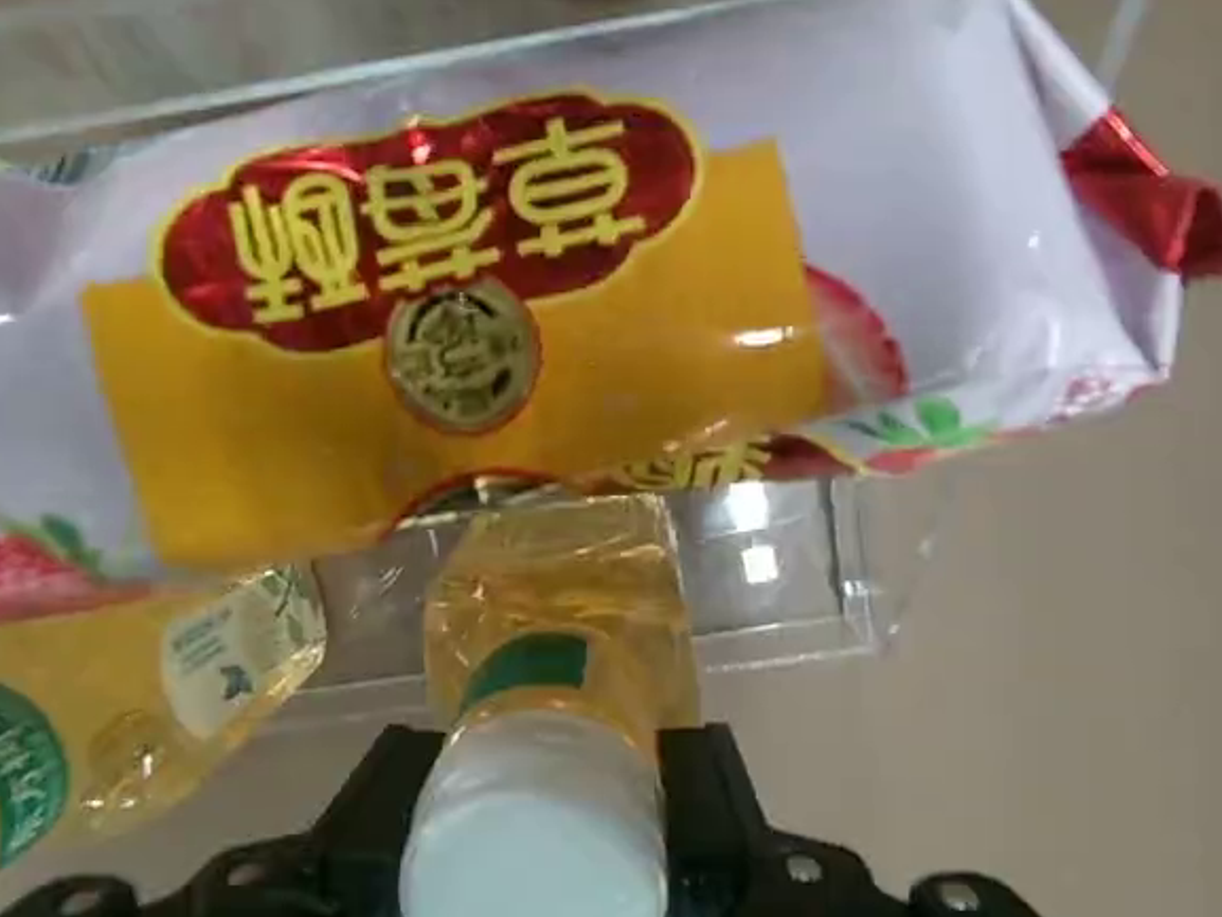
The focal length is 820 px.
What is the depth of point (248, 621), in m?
0.233
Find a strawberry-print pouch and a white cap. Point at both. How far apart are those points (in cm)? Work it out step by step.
Strawberry-print pouch: at (776, 240), depth ≈ 9.0 cm
White cap: at (534, 888), depth ≈ 10.4 cm
Difference in the image plane ≈ 8.3 cm
Depth difference = 10.4 − 9.0 = 1.4 cm
Distance = √(difference in the image plane² + depth difference²) = √(8.3² + 1.4²) = 8.4 cm
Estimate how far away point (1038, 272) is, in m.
0.091
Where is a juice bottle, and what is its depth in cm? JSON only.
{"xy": [79, 723], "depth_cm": 17.5}
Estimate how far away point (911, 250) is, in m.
0.090
